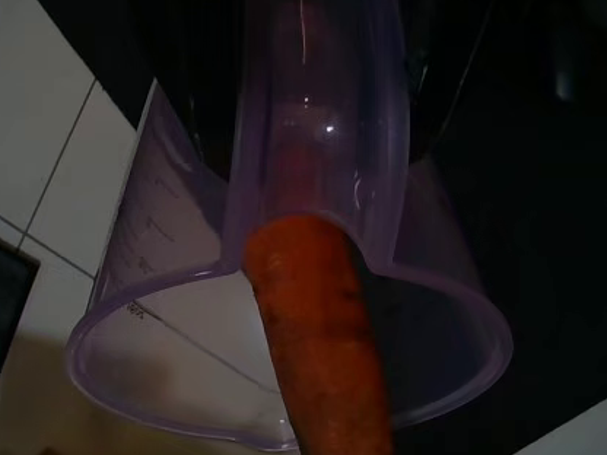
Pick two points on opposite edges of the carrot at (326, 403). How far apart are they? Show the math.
Actual span ≈ 1.8 cm
Edges: (288, 414), (385, 387)
Span in pixels = √((385 − 288)² + (414 − 387)²) = 101 px
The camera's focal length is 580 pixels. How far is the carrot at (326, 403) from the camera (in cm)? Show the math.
Distance = focal length × actual span ÷ span in pixels = 580 × 1.8 ÷ 101 = 10.3 cm
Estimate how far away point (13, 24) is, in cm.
79.5
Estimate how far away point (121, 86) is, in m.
0.76
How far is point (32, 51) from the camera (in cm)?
79.4
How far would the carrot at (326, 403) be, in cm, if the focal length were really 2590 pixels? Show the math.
Distance = focal length × actual span ÷ span in pixels = 2590 × 1.8 ÷ 101 = 46.2 cm
